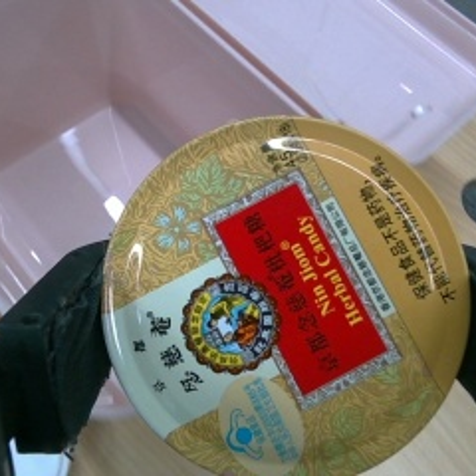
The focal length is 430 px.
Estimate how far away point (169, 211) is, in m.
0.078
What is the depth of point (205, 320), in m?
0.077
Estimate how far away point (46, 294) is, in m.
0.072
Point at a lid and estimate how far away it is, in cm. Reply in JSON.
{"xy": [286, 302], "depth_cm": 7.8}
